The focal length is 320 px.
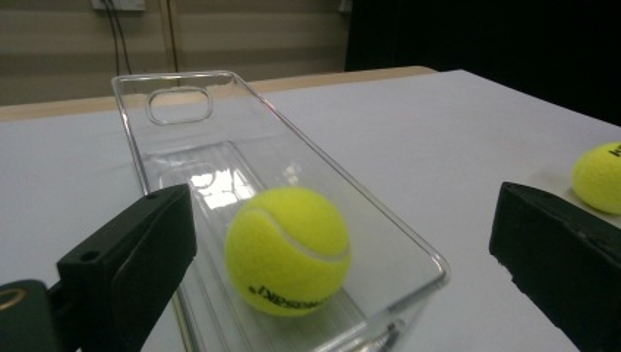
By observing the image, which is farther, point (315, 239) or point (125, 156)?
point (125, 156)

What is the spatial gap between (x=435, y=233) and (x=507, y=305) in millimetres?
68

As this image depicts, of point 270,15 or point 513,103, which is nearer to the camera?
point 513,103

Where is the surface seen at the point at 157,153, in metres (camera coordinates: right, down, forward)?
(-0.144, -0.022, 0.297)

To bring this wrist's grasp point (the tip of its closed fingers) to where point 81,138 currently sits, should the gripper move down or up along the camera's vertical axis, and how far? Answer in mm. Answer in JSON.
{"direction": "up", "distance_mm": 44}

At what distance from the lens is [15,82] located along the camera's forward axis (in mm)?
1117

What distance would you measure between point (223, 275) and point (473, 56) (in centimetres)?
119.9

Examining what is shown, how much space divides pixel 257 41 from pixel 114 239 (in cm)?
168.1

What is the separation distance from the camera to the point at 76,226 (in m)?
0.22

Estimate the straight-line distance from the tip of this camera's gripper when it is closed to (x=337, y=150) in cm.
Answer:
23.3

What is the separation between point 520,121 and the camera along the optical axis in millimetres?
473

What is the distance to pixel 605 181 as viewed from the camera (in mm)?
278

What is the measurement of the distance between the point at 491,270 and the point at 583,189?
6.04 inches

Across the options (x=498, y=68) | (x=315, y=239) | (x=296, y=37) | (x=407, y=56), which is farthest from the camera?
(x=296, y=37)

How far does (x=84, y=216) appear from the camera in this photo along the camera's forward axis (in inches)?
8.86

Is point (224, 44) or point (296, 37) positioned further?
point (296, 37)

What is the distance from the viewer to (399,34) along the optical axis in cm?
141.8

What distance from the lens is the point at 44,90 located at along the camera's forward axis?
1.17 m

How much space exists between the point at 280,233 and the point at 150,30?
1439mm

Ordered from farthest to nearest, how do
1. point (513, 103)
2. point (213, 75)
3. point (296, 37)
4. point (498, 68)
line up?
point (296, 37) > point (498, 68) > point (513, 103) > point (213, 75)

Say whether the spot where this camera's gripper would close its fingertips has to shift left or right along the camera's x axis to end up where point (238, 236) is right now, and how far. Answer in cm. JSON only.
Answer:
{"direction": "left", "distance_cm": 4.4}

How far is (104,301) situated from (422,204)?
26.3 centimetres

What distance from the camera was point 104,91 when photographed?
1.29 m

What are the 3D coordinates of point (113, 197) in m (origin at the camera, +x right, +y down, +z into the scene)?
(-0.153, 0.016, 0.244)

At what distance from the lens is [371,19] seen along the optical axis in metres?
1.36

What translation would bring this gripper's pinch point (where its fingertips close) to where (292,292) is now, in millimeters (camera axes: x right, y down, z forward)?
(-18, 45, 31)

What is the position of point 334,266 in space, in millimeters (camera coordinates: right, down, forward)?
(11, 43, 151)
